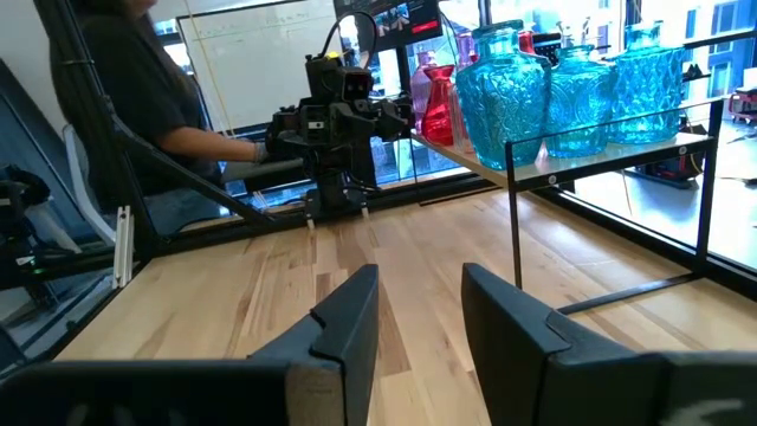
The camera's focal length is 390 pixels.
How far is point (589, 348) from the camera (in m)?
0.061
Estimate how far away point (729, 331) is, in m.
0.322
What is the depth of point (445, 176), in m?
0.839
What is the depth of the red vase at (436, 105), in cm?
51.2
